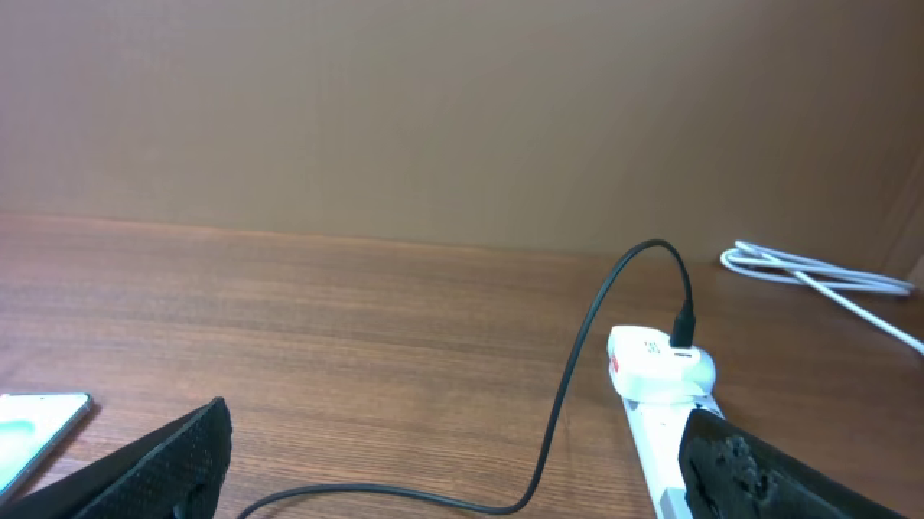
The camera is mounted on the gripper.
Query: How far is the phone displaced sideways from the gripper fingers?
(1) left: 29.0 centimeters (2) right: 29.0 centimeters
Result: 1
Query: How much farther forward along the gripper's pointing direction is the phone than the fingertips?
(1) 32.2 centimeters (2) 113.4 centimeters (3) 60.5 centimeters (4) 17.2 centimeters
Result: 4
